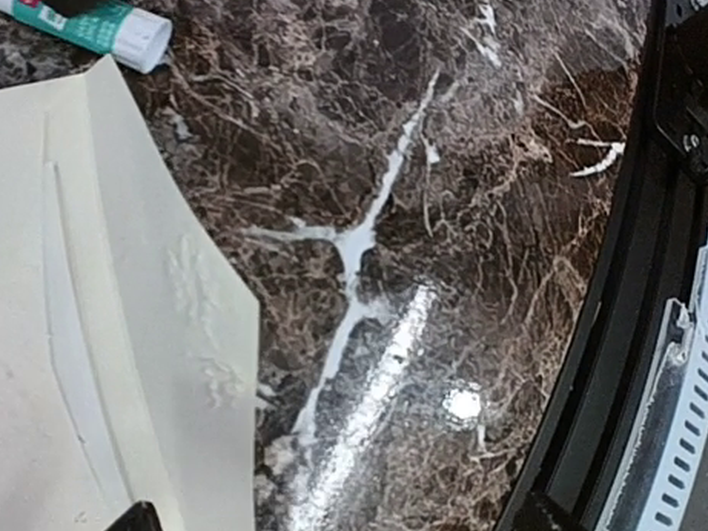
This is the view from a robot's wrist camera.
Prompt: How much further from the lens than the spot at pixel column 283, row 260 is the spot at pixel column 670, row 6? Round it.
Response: approx. 6in

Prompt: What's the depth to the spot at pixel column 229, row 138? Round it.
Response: approx. 8in

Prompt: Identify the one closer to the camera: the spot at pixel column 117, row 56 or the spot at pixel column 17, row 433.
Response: the spot at pixel column 17, row 433

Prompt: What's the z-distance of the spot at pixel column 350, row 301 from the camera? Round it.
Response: approx. 8in

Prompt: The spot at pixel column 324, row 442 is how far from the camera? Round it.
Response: approx. 7in

